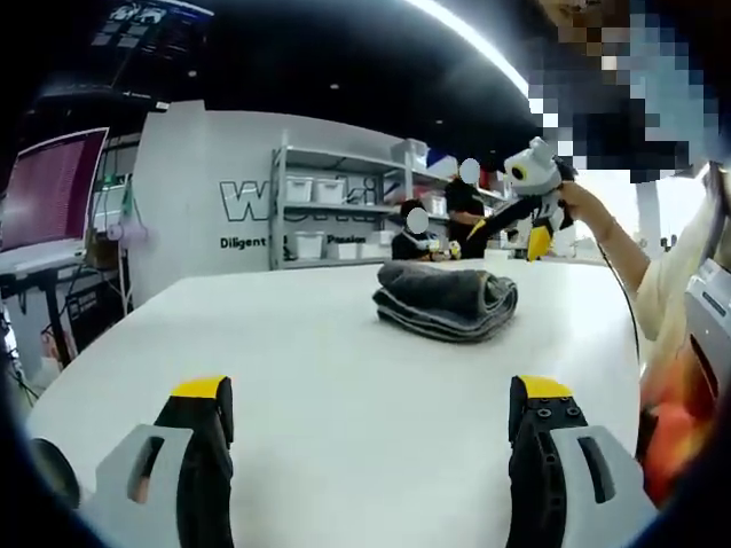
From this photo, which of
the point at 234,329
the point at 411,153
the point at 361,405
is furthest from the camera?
the point at 411,153

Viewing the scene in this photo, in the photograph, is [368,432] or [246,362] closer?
[368,432]

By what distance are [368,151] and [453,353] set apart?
3.467 m

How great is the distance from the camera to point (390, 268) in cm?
35.8

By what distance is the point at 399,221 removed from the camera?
3480 mm

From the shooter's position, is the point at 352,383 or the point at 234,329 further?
the point at 234,329

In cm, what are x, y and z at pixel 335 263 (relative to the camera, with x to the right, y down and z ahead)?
(-29.9, -10.7, 238.2)

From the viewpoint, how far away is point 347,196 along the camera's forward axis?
121.33 inches

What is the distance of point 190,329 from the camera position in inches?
11.37

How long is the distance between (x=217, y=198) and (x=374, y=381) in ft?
9.081

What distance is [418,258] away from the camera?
1.761 metres

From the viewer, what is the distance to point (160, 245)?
6.178 ft

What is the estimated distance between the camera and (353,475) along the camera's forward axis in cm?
9.5

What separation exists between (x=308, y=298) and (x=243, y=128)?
9.231ft

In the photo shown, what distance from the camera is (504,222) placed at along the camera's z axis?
34.7 centimetres

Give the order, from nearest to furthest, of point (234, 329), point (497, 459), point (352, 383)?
point (497, 459), point (352, 383), point (234, 329)

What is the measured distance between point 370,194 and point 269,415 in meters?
3.350

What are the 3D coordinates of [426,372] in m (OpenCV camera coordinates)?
(0.056, 0.090, 0.206)

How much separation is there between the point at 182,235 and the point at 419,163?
3003 millimetres

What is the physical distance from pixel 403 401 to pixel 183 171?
9.672ft

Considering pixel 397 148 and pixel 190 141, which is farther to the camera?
pixel 397 148

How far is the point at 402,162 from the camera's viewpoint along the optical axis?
9.792 feet

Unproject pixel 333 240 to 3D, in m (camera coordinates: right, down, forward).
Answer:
(-0.398, -0.426, 3.034)
